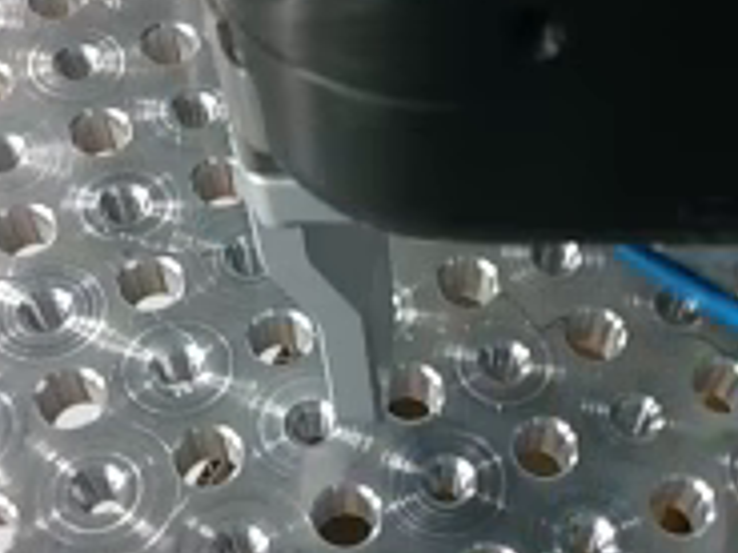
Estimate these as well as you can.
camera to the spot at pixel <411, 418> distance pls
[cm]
16.8 cm
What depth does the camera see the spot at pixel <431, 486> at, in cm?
16.2 cm
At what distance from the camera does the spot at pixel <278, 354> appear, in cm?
17.5 cm
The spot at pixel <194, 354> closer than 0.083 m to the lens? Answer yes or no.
no
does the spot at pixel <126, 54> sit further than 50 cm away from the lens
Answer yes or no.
no
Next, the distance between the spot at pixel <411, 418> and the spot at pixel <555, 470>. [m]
0.021 m
